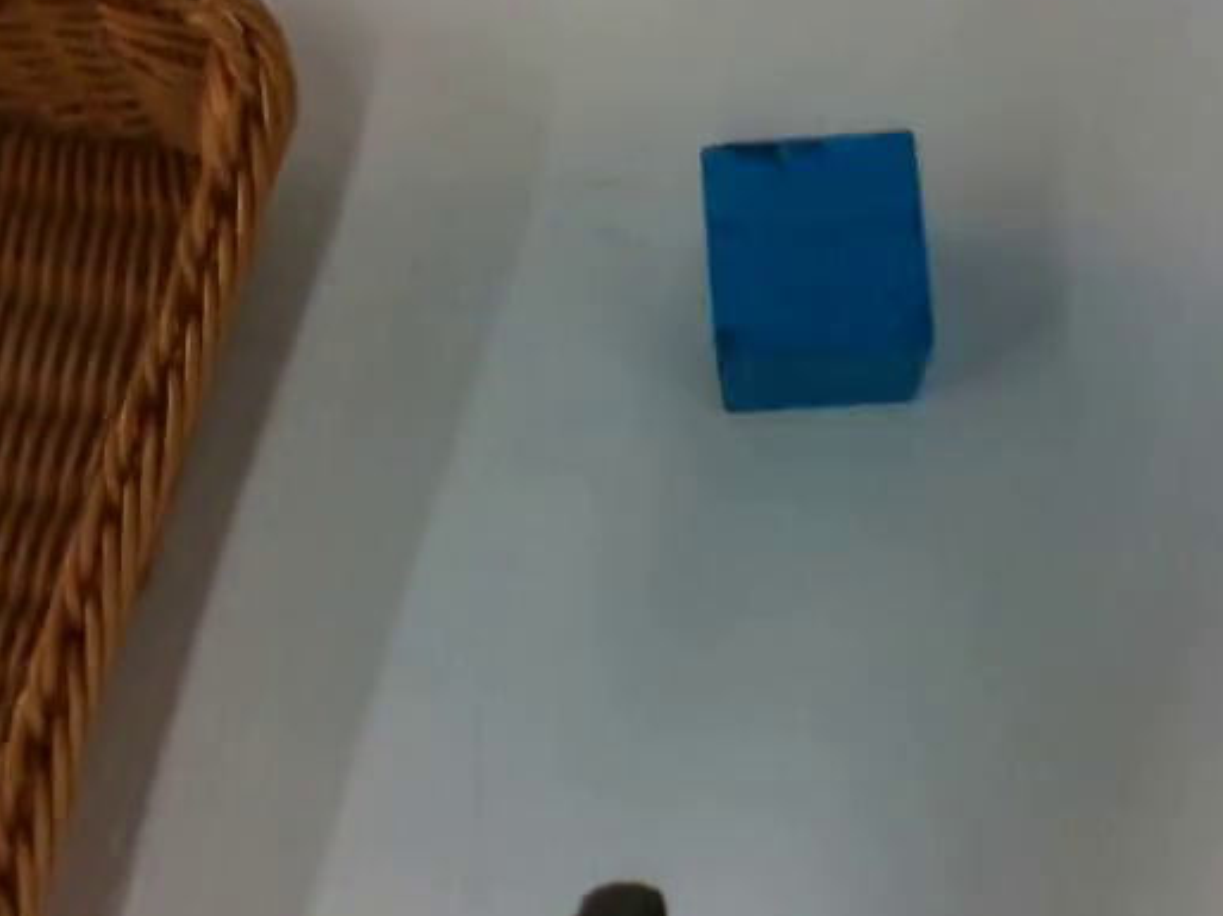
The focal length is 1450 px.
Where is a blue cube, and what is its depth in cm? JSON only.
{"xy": [817, 224], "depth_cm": 33.8}
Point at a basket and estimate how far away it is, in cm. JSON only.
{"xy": [134, 105], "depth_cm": 37.4}
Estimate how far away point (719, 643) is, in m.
0.370
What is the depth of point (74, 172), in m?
0.390
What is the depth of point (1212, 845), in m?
0.356
